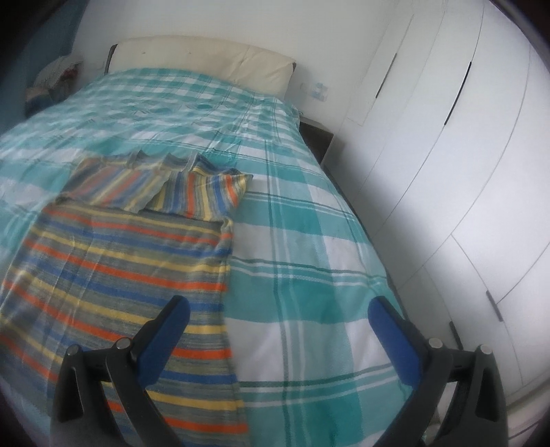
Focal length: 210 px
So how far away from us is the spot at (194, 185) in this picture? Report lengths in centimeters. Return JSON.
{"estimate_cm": 38.3}
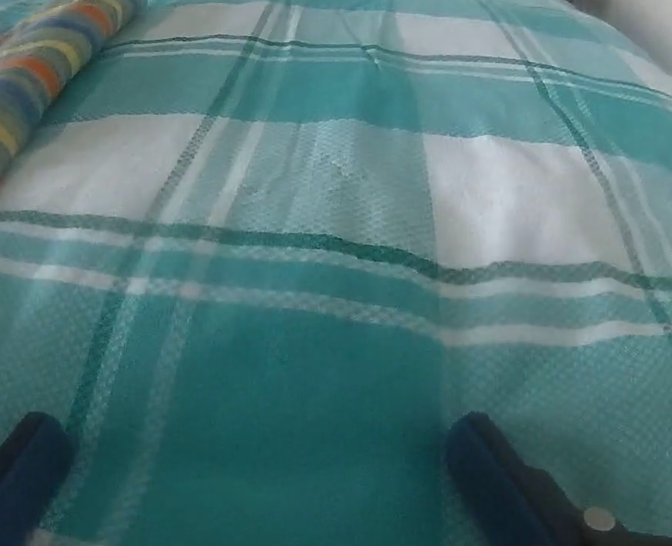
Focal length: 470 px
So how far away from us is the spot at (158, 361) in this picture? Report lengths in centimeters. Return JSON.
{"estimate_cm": 10.4}
